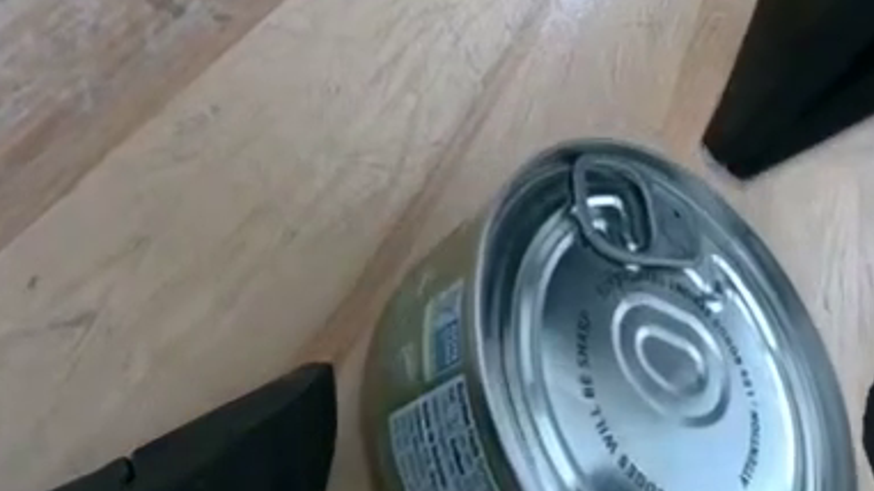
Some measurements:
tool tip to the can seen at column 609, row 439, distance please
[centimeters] 1.2cm from the fingertips.
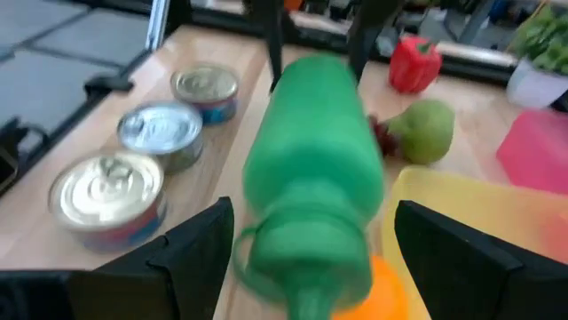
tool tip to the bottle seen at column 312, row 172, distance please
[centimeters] 1.6cm from the fingertips.
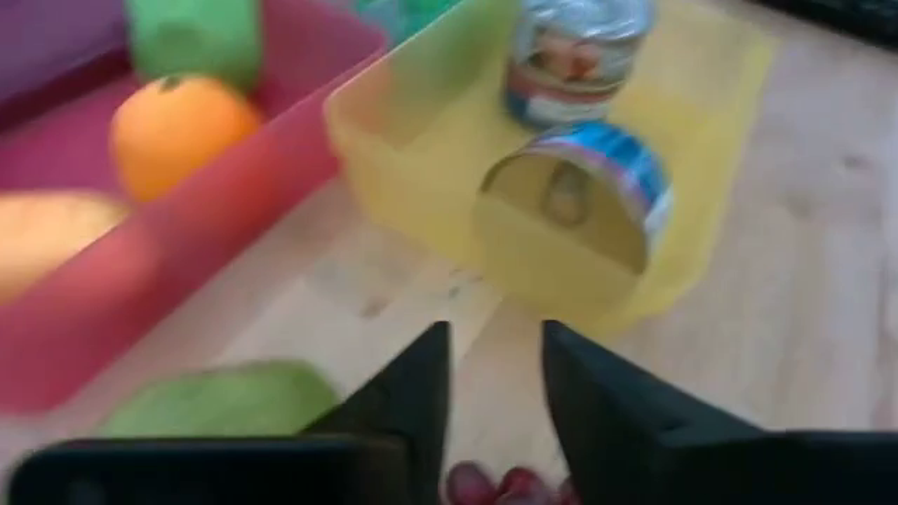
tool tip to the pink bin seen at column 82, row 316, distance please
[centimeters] 17.4cm from the fingertips.
